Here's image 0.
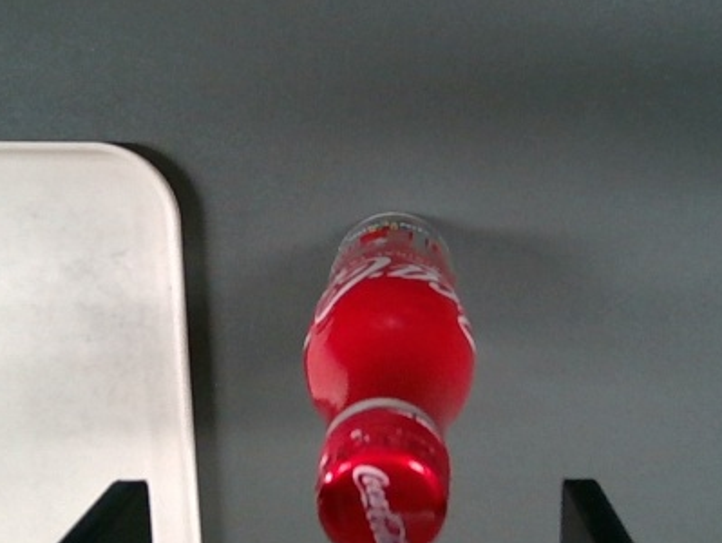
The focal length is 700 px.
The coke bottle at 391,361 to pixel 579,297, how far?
16.7 centimetres

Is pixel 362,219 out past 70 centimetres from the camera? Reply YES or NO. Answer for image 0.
NO

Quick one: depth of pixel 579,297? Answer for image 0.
30.8 centimetres

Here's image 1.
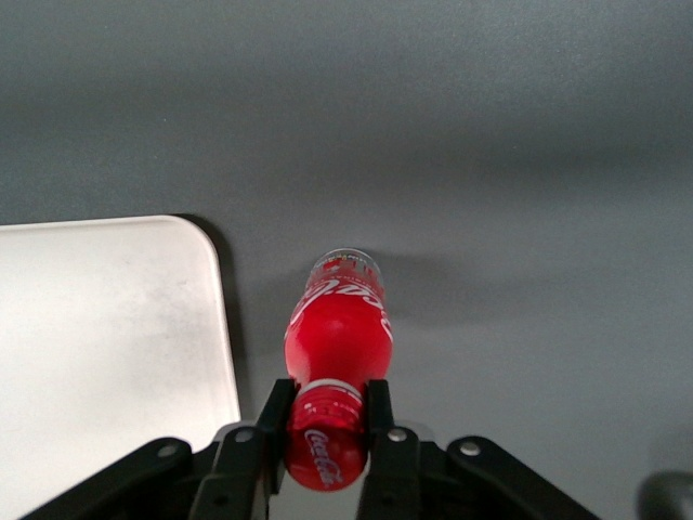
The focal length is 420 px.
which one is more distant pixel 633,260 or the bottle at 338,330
pixel 633,260

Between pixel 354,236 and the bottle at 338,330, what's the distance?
13.8 centimetres

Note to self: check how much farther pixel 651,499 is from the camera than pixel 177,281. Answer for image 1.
4.7 centimetres

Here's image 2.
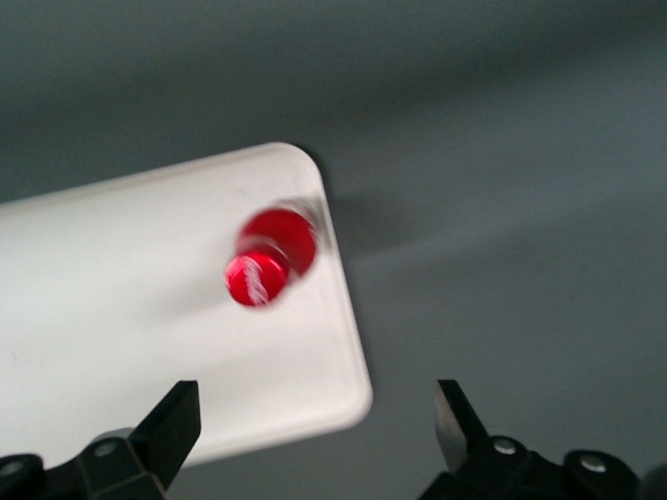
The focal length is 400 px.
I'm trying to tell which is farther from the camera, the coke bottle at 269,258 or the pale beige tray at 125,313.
the pale beige tray

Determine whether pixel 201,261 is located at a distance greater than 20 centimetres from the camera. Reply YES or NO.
YES

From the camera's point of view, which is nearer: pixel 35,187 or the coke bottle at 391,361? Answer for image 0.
the coke bottle at 391,361

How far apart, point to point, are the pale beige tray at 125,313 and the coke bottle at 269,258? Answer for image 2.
24.0 centimetres

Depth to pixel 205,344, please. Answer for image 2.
36.8 centimetres

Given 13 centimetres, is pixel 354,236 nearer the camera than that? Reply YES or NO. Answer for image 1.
NO

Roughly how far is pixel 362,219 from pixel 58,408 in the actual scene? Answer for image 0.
16.7 centimetres

